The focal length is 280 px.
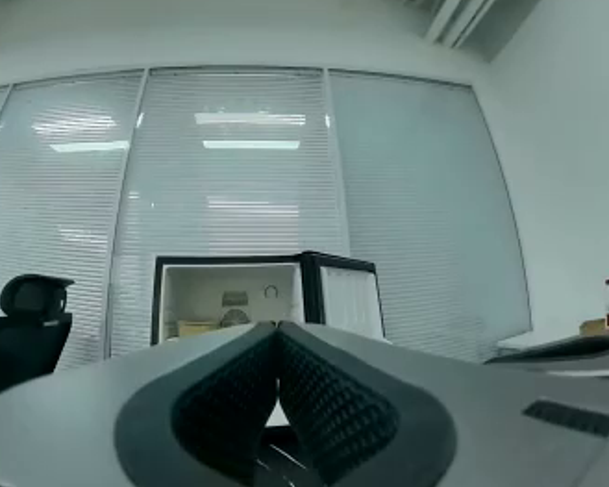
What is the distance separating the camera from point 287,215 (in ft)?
4.29

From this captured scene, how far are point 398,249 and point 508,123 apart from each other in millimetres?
1251

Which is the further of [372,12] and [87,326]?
[372,12]

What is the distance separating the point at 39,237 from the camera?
1.09m

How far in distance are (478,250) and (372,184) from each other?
69.2 cm

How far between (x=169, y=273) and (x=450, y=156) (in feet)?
5.07

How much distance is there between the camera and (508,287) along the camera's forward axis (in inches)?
56.67

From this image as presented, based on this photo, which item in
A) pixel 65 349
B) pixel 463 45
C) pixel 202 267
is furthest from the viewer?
pixel 463 45

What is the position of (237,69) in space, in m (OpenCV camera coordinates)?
(-0.372, -0.992, 1.366)

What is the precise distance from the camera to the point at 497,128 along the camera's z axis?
5.146 ft

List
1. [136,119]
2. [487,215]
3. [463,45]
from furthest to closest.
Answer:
[463,45], [487,215], [136,119]

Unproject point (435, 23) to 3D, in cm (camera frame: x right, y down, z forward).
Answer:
(96.4, -145.2, 148.0)

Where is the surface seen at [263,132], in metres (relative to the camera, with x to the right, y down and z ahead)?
(-0.205, -0.568, 1.346)

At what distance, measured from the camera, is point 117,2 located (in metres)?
1.30

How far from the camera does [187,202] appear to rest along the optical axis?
4.075ft

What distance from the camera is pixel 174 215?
1.23 meters

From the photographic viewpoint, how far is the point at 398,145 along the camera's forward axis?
144.3 centimetres

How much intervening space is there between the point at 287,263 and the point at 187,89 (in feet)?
3.98

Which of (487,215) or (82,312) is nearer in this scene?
(82,312)

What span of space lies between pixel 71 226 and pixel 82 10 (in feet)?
5.79

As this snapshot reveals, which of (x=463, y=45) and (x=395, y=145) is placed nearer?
(x=395, y=145)

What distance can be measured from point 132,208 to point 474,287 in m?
1.78

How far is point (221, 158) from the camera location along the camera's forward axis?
1294mm
